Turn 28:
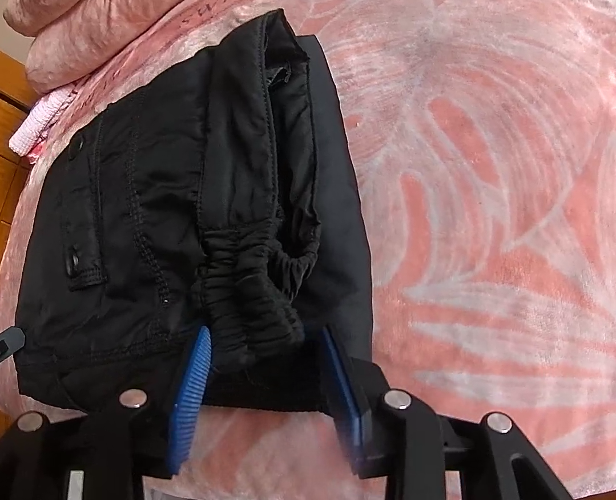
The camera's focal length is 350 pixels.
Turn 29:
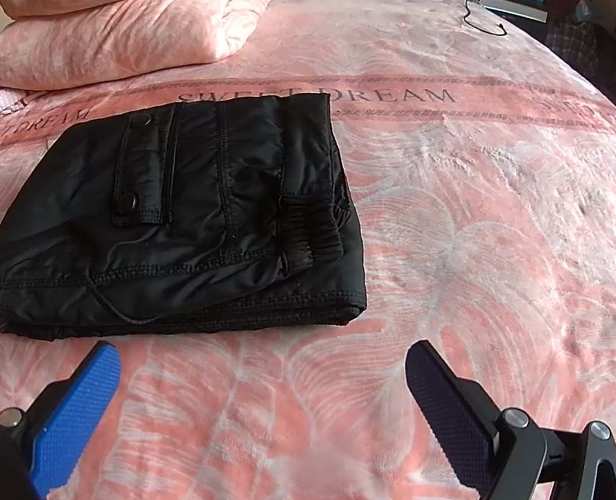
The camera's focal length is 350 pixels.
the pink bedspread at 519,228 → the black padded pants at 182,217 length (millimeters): 310
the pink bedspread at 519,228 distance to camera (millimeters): 307
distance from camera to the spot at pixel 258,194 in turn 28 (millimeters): 138
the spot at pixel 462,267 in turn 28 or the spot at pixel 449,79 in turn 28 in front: spot at pixel 462,267 in turn 28
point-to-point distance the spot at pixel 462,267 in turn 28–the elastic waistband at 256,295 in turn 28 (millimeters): 91
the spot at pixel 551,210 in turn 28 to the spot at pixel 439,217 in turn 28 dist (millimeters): 56
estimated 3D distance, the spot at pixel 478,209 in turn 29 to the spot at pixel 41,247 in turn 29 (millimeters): 392
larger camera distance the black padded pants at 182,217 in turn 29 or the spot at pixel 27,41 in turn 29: spot at pixel 27,41 in turn 29
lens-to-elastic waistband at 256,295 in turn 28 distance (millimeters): 128
